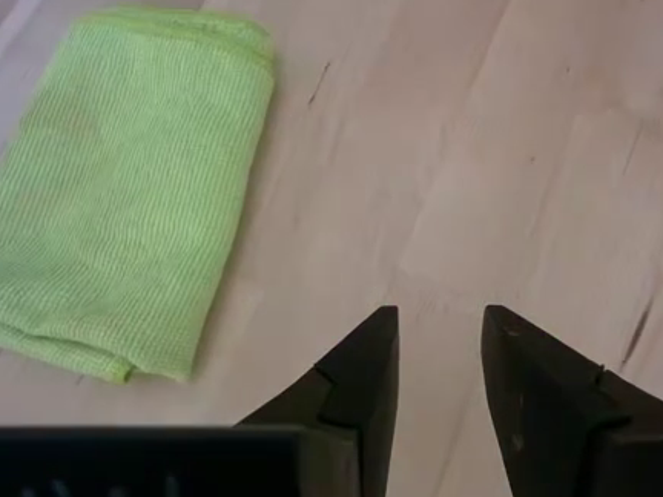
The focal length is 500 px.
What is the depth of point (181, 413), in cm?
19.7
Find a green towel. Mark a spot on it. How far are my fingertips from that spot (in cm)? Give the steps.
Where the fingertips would meet: at (440, 335), depth ≈ 11.0 cm
Green towel: at (77, 272), depth ≈ 19.4 cm
Forward = object depth - fingertip depth = 19.4 - 11.0 = 8.4 cm
Right of the fingertips ≈ -13.4 cm
Down from the fingertips ≈ -1.0 cm
Straight-line distance = √(forward² + right² + down²) = √(8.4² + (-13.4)² + (-1.0)²) = 15.8 cm
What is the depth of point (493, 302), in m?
0.200
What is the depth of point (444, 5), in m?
0.236
